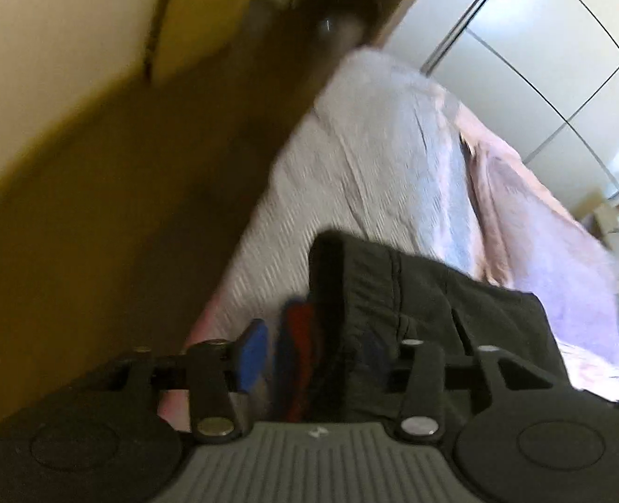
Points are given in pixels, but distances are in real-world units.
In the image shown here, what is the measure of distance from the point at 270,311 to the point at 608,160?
2.414m

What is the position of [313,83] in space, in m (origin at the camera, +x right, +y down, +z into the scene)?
(0.018, -0.910, 1.743)

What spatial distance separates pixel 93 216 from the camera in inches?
34.20

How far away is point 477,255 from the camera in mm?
593

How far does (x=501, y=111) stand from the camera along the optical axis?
1.670 m

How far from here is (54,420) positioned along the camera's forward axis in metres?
0.052

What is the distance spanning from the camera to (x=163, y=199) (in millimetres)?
1008

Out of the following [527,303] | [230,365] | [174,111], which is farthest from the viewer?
[174,111]

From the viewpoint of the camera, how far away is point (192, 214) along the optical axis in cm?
103.0

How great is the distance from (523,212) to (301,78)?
58.39 inches

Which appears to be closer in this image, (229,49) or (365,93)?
(365,93)

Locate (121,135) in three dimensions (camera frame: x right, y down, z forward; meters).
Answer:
(-0.659, -0.397, 1.040)

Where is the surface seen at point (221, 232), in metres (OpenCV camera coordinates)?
(-0.269, -0.059, 1.048)

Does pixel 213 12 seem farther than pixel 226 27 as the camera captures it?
No

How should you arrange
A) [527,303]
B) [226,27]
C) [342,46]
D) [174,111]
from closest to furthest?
1. [527,303]
2. [174,111]
3. [226,27]
4. [342,46]

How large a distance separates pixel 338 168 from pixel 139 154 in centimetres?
85.0

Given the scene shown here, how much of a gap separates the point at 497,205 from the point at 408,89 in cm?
35.7

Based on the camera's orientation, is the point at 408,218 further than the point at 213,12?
No

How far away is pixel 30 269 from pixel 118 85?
0.816 m

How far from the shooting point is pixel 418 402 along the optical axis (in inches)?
2.68

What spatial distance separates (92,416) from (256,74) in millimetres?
1789

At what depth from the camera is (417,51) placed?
157.2 cm

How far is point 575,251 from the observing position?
0.731 meters
